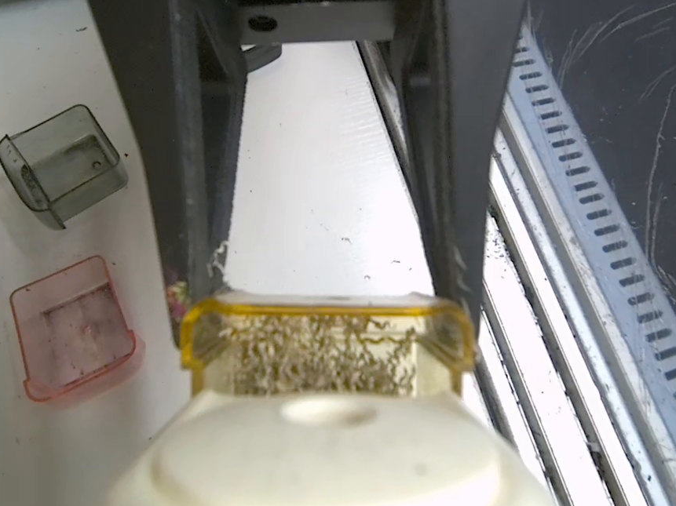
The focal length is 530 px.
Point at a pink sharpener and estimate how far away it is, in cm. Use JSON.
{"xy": [77, 341], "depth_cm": 29.7}
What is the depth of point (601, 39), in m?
0.404
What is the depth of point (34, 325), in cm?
29.8
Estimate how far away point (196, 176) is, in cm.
9.7
